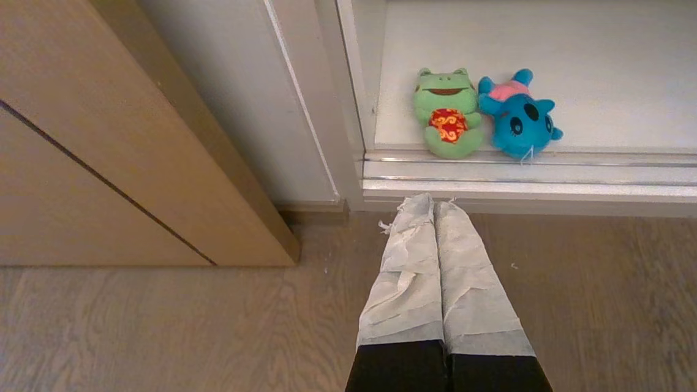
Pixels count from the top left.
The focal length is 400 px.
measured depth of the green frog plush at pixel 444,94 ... 73.6cm
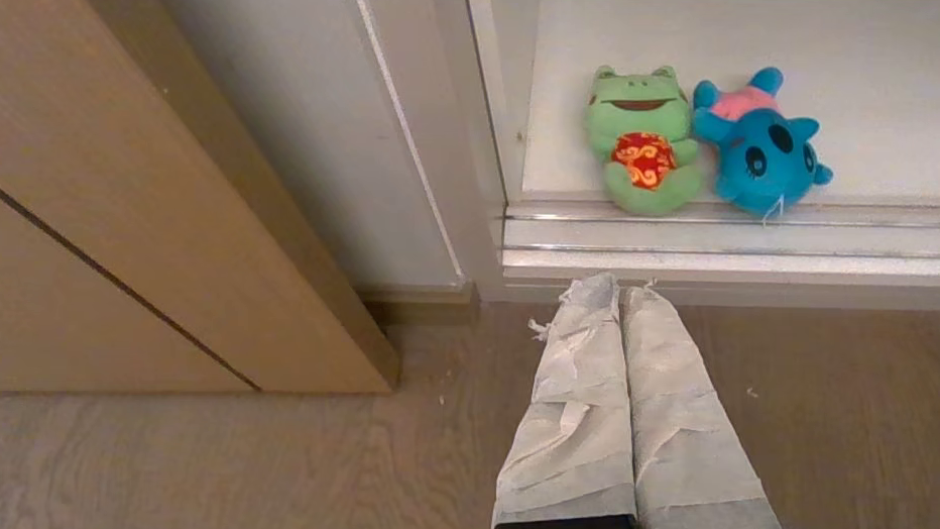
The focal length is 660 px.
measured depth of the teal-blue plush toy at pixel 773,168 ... 68.6cm
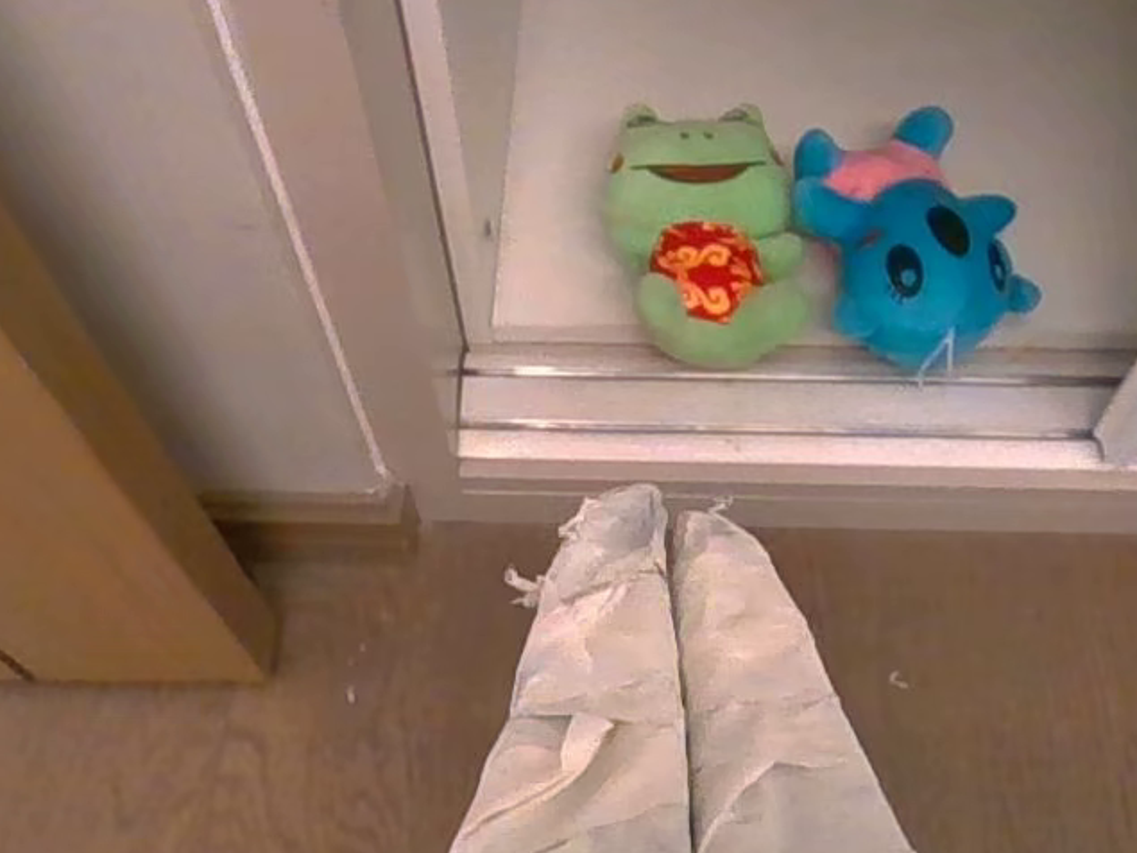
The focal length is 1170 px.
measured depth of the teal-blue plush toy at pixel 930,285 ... 69.1cm
